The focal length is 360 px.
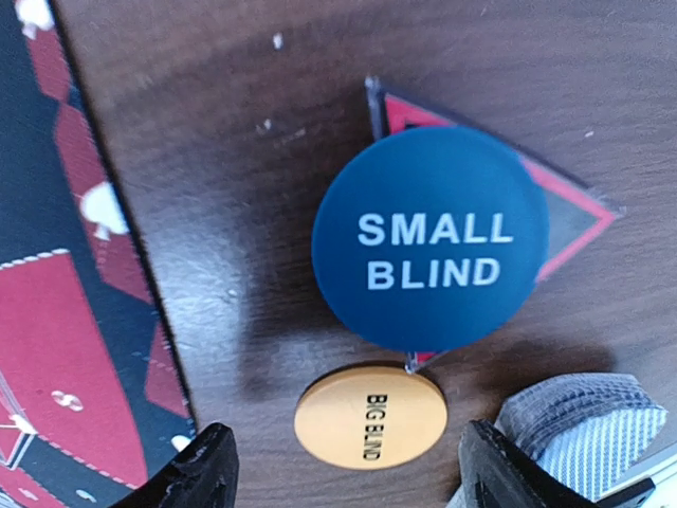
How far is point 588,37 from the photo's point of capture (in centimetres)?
6.1

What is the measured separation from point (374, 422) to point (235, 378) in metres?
0.045

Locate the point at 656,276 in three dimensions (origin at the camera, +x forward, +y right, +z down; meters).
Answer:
(0.088, 0.104, 0.008)

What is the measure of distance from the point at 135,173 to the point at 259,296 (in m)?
0.044

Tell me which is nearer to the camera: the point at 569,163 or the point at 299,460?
the point at 569,163

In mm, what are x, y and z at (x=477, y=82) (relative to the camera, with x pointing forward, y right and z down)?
(68, 29, -36)

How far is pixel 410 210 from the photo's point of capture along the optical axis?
6.5cm

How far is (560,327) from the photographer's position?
9.4 cm

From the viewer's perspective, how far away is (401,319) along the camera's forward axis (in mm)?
73

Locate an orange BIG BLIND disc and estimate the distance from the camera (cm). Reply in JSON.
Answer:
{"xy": [370, 413], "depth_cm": 10.2}

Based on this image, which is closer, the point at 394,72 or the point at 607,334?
the point at 394,72

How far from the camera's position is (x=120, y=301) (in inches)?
3.39

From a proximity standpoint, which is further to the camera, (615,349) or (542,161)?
(615,349)

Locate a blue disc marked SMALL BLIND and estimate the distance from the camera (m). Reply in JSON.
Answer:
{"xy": [431, 237], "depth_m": 0.067}

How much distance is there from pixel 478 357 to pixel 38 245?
13.4 centimetres

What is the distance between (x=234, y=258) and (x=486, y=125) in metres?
0.066

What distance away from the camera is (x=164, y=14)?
6.0 cm

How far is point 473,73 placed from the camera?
0.220 feet

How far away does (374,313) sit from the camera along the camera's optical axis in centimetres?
7.3
